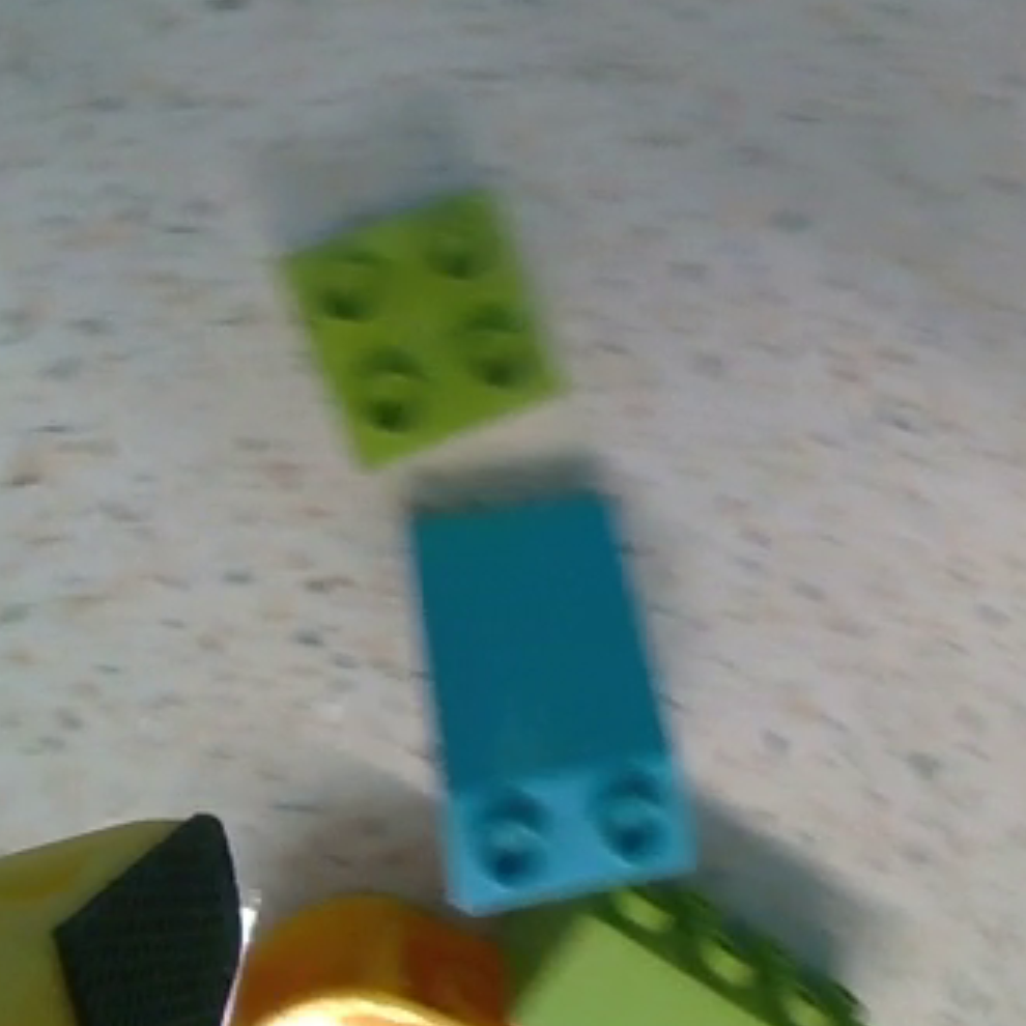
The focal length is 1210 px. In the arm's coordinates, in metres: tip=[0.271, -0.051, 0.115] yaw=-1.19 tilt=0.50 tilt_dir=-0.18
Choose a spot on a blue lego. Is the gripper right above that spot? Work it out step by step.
Blue lego: pixel (548, 694)
Where the gripper would land: (539, 667)
Gap right in the image ~ 0.001 m
Gap up in the image ~ -0.004 m
Image right, in the arm's axes = (cos(yaw), sin(yaw)) = (cos(-1.19), sin(-1.19)) = (0.372, -0.928)
Image up, in the arm's axes = (-sin(yaw), cos(yaw)) = (0.928, 0.372)
Move = gap right * image right + gap up * image up = 0.001 * (0.372, -0.928) + (-0.004) * (0.928, 0.372) = (-0.003, -0.002) m
Goal = tip + move = (0.271, -0.051) + (-0.003, -0.002) = (0.268, -0.053) m
Distance to move = sqrt((-0.003)**2 + (-0.002)**2) = 0.004 m
Lined up (within 0.02 m)? 0.004 < 0.02, so yes
